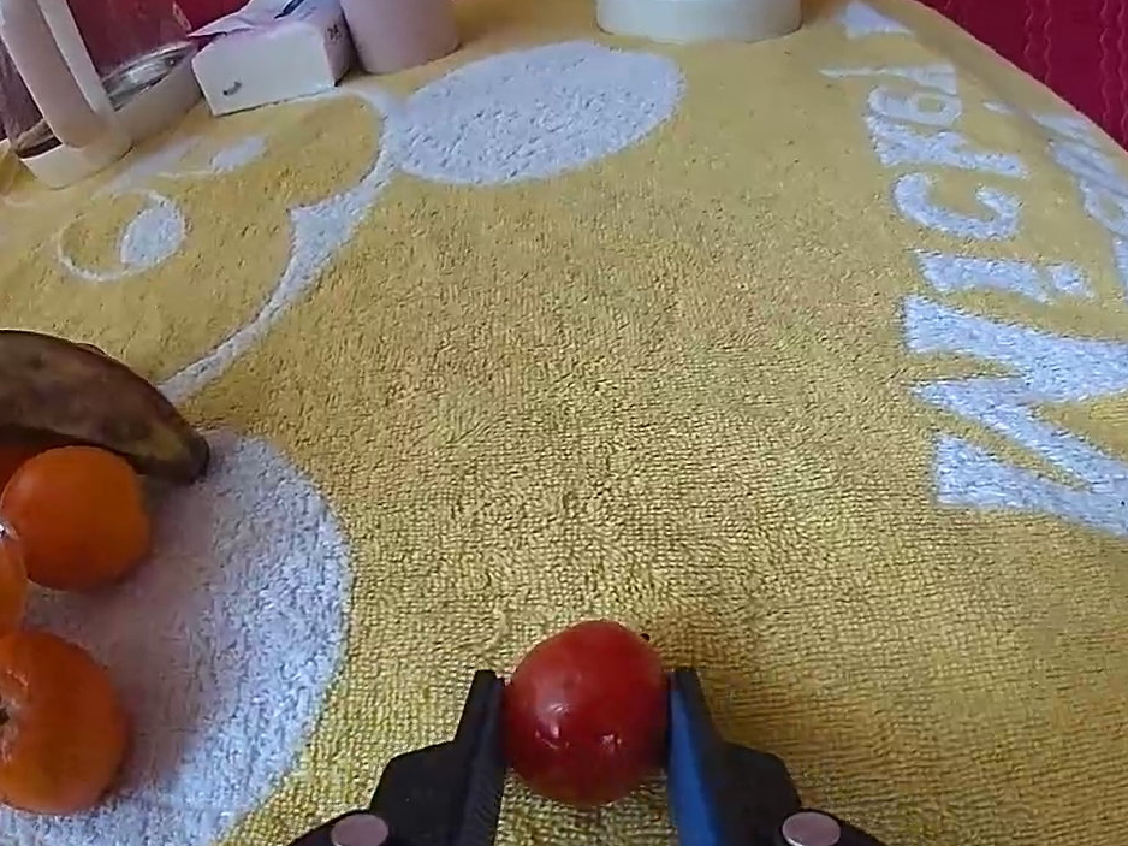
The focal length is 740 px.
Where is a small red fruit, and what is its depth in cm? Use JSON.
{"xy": [587, 710], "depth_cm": 10.7}
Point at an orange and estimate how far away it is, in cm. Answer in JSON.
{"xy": [39, 716], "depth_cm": 10.9}
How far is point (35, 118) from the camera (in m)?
0.348
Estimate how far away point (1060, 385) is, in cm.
16.0
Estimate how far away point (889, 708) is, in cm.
12.0
